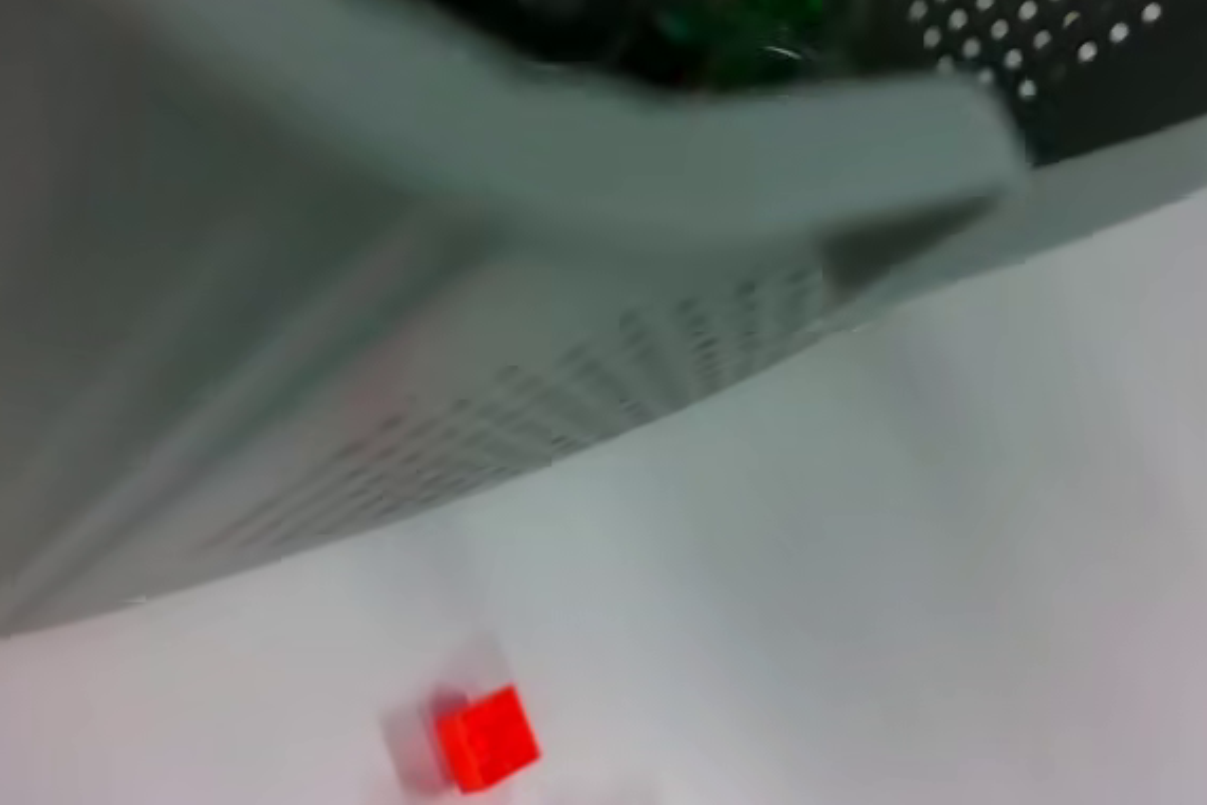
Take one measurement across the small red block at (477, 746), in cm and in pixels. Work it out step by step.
Real size ≈ 1.8 cm
Edges: (447, 760), (528, 724)
Apparent size = √((528 - 447)² + (760 - 724)²) = 89 px
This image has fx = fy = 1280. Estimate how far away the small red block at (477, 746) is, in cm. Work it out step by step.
Depth = focal length × real size / apparent size = 1280 × 1.8 / 89 = 25.9 cm
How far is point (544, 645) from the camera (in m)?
0.284
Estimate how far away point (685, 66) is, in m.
0.336
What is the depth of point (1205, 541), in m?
0.445
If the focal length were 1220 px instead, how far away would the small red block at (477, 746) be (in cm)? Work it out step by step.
Depth = focal length × real size / apparent size = 1220 × 1.8 / 89 = 24.7 cm
